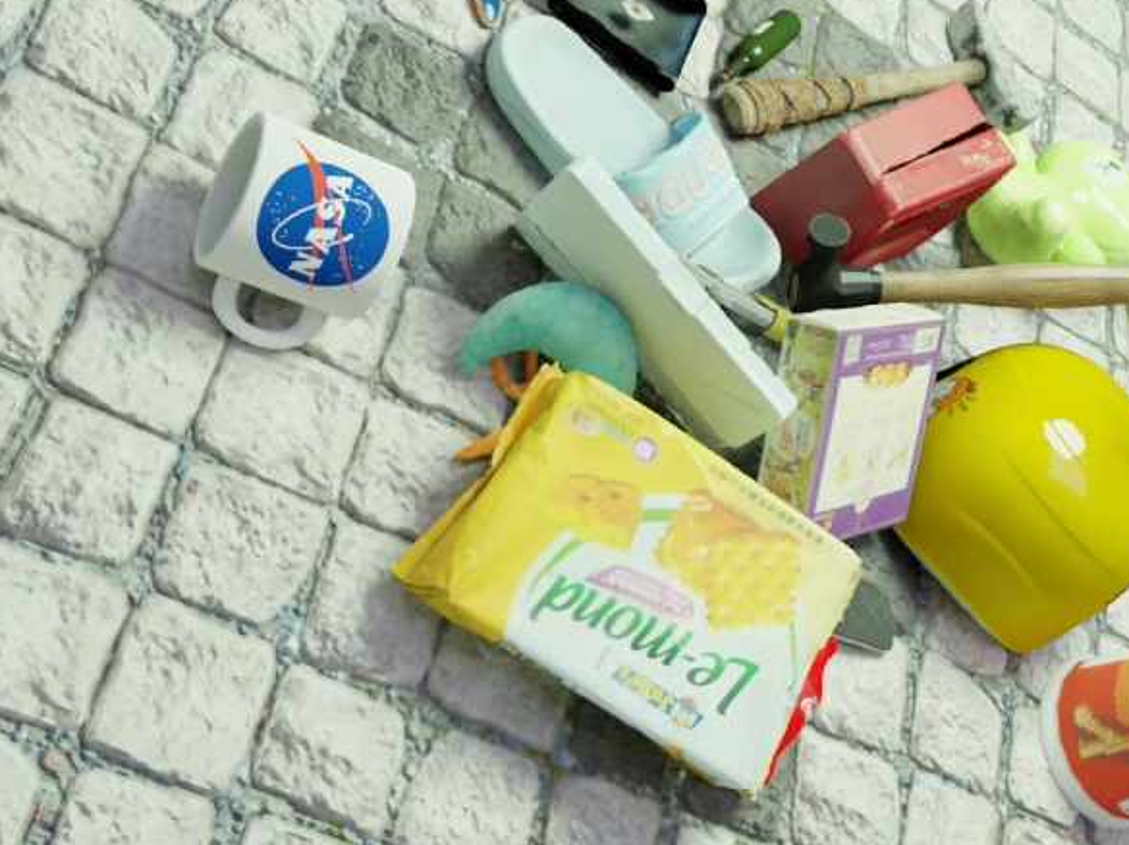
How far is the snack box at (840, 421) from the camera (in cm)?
113.8
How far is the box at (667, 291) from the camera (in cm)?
108.2
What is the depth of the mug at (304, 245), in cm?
98.5
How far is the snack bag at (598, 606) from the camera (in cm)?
101.5
